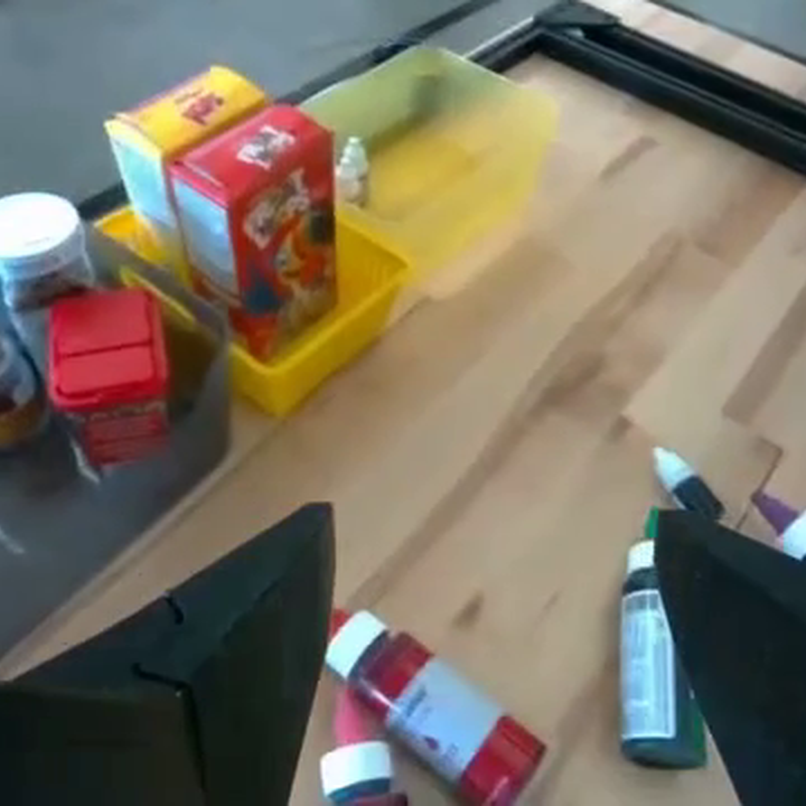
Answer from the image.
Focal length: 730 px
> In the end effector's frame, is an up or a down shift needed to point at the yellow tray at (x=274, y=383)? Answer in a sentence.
For pointing at the yellow tray at (x=274, y=383), the required vertical shift in the gripper frame is down.
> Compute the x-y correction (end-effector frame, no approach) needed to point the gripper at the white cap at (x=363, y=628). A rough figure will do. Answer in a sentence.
Getting the TCP in line with the white cap at (x=363, y=628) takes 2 in left and 5 in down.
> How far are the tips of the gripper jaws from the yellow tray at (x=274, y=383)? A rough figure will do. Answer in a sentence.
From the end effector fingertips to the yellow tray at (x=274, y=383) it is 11 in.
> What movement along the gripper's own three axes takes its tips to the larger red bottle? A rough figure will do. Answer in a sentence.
To touch the larger red bottle, the robot must shift its gripper 0 in left, 6 in down and 5 in forward.
